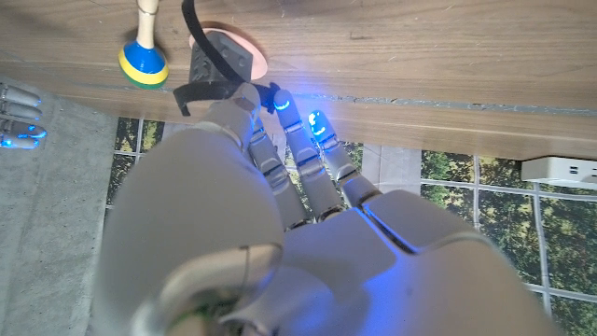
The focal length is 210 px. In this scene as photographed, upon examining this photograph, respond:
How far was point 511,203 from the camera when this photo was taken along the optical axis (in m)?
0.501

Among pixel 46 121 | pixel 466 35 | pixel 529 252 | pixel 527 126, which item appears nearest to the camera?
pixel 466 35

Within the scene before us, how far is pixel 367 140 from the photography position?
0.557 m

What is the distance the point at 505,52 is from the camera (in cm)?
20.6

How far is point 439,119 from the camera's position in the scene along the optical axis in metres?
0.366

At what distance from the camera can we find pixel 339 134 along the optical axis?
0.550 metres

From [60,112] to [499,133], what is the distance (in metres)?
1.149

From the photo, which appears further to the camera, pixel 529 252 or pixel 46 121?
pixel 46 121

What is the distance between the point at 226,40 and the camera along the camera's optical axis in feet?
0.783

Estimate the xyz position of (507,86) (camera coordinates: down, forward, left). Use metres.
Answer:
(-0.096, 0.252, -0.259)

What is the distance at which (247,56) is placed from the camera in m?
0.263

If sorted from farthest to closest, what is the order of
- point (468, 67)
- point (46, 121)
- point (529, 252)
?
point (46, 121) > point (529, 252) > point (468, 67)

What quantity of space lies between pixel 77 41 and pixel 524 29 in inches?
21.65

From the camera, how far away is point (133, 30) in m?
0.269

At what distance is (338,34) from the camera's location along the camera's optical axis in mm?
217

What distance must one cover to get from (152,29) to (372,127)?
406 millimetres

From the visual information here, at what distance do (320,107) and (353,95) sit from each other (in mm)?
79

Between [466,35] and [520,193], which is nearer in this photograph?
[466,35]

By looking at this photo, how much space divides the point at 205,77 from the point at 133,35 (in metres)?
0.142

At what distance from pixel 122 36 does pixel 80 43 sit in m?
0.102

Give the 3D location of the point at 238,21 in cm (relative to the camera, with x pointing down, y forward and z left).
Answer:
(-14.9, 22.3, 5.9)

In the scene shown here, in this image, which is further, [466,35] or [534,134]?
[534,134]

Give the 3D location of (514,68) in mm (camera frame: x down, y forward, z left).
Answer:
(-102, 224, -236)
